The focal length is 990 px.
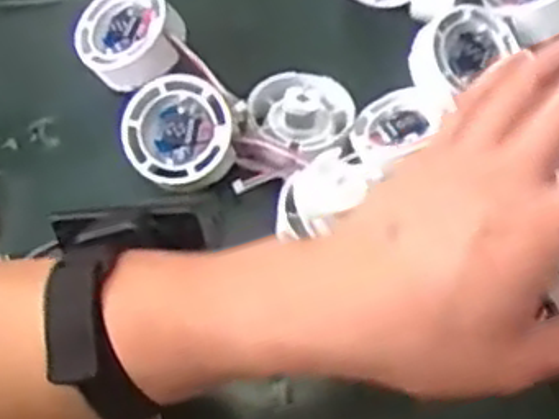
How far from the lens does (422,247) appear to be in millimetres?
341

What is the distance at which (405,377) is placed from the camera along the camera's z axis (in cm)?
34.5

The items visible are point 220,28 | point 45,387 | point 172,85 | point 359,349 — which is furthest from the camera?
point 220,28

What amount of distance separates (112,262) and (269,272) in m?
0.07

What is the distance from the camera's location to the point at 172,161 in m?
0.49

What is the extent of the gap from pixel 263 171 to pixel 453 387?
18.5 centimetres

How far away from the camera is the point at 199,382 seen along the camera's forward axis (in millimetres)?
373

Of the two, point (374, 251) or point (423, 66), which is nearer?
point (374, 251)

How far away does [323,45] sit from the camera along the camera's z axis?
0.66m

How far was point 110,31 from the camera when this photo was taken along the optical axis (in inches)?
20.95

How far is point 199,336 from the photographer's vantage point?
0.35 meters

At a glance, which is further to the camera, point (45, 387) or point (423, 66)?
point (423, 66)

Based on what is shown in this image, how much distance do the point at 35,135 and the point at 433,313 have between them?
10.48 inches

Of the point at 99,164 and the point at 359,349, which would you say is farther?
the point at 99,164

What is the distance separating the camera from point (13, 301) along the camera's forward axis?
39.2 cm

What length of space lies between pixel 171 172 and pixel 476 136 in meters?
0.17

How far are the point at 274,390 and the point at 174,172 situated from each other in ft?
0.39

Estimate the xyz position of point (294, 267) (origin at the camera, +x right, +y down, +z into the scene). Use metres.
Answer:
(0.005, 0.021, 0.355)

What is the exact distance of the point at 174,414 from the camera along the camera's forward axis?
413 mm

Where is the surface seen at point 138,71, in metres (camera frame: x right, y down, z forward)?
(-0.074, -0.073, 0.522)

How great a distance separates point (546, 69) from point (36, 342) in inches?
8.86

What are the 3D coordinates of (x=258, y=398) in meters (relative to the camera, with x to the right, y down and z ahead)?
(-0.009, 0.082, 0.431)

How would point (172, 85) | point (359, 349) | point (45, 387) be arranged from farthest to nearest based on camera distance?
point (172, 85)
point (45, 387)
point (359, 349)
